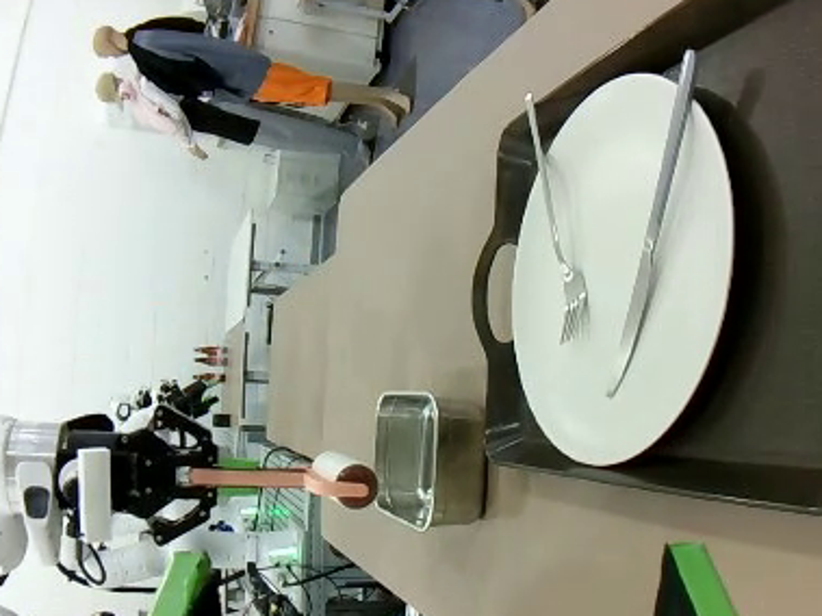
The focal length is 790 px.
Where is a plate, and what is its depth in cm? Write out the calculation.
Location: (606, 155)
Endpoints: (590, 462), (654, 77)
Apparent span = √((654 - 590)² + (462 - 77)²) = 390 px
Physical span ≈ 25.4 cm
Depth = focal length · physical span / apparent span = 790 · 25.4 / 390 = 51.5 cm
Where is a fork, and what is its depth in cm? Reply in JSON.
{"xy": [575, 289], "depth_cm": 55.7}
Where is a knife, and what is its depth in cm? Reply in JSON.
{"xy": [638, 302], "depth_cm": 48.1}
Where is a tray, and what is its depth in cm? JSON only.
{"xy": [779, 426], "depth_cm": 38.3}
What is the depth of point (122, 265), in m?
5.248
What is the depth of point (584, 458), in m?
0.513
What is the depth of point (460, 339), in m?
0.800
